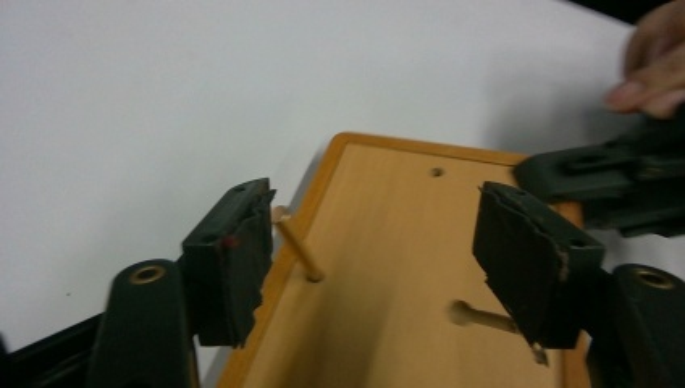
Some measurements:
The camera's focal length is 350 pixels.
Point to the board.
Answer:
(380, 267)
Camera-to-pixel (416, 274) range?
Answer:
15.6 centimeters
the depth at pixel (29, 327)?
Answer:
14.0 centimeters
